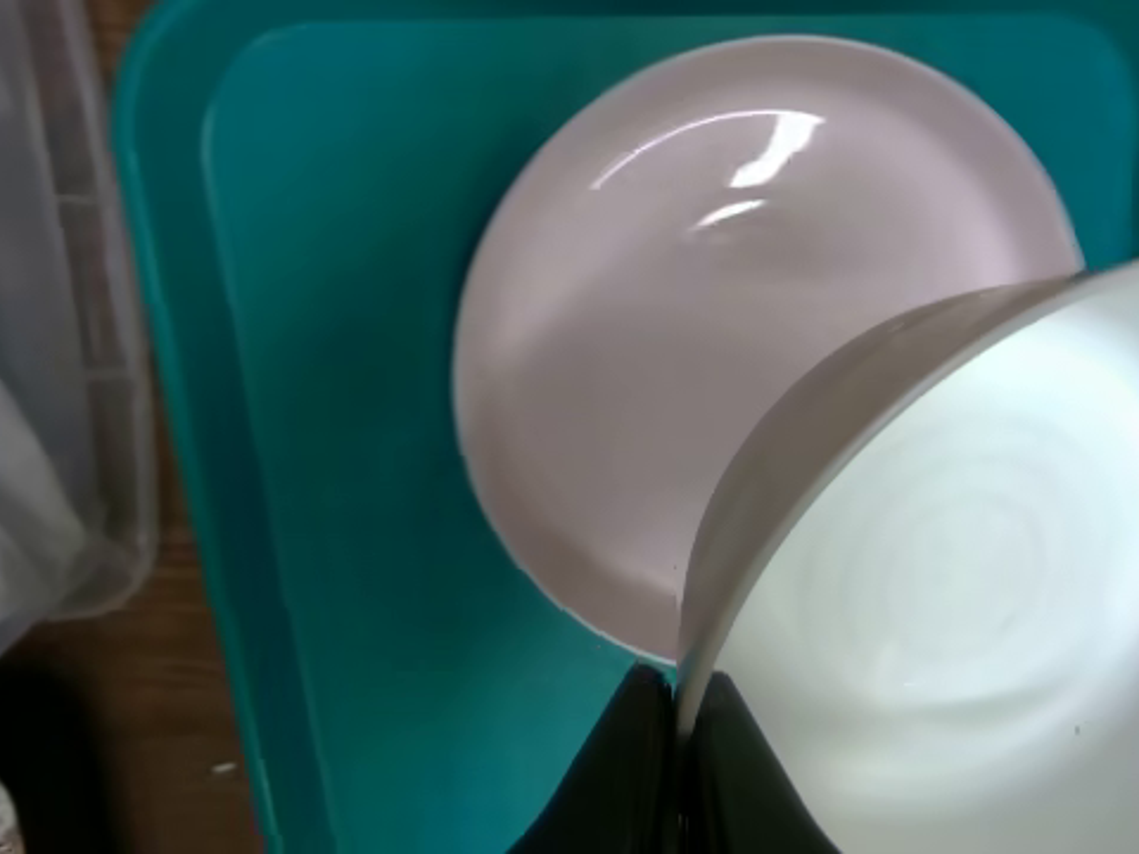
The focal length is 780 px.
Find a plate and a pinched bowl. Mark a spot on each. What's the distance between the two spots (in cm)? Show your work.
Plate: pixel (701, 309), depth ≈ 22.9 cm
Pinched bowl: pixel (1057, 546), depth ≈ 13.3 cm
Gap across the image ≈ 8.1 cm
Depth gap = 22.9 - 13.3 = 9.6 cm
Distance = sqrt(gap across the image^2 + depth gap^2) = sqrt(8.1^2 + 9.6^2) = 12.6 cm
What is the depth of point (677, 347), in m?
0.231
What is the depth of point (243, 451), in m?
0.225
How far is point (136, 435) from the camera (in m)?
0.218
